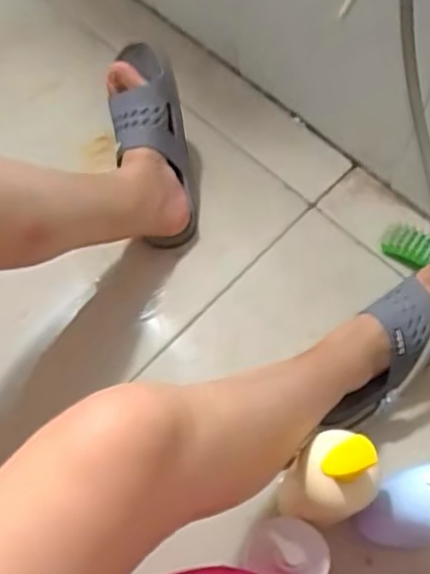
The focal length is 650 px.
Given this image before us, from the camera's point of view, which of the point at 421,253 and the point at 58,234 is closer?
the point at 58,234

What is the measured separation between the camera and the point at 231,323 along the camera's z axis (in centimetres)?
90.9

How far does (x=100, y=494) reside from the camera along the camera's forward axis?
1.288 feet

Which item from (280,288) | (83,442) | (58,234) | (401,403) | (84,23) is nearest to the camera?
(83,442)

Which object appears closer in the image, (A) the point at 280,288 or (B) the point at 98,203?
(B) the point at 98,203

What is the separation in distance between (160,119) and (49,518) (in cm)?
58.9

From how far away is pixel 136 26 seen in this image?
1076mm

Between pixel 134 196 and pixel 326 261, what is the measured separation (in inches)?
11.82

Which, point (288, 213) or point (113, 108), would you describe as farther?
point (288, 213)

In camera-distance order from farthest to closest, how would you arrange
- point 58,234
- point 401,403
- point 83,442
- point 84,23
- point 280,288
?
point 84,23 → point 280,288 → point 401,403 → point 58,234 → point 83,442

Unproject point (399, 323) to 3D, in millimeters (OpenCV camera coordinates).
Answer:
(221, 45, 778)

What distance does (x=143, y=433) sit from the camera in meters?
0.415

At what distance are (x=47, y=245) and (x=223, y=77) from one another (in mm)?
475

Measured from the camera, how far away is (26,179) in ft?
2.183

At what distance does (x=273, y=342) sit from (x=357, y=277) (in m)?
0.156

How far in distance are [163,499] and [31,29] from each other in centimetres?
89.4

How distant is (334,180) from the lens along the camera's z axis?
0.999m

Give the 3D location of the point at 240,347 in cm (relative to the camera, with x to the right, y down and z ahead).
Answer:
(3.6, 8.7, 91.9)

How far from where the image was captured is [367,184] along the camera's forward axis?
981 millimetres

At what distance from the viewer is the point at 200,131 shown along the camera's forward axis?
101.8 centimetres

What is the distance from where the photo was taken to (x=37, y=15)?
1.099m

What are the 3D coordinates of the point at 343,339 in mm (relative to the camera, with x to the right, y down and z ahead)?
(148, 62, 749)

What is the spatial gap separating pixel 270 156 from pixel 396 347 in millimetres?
385
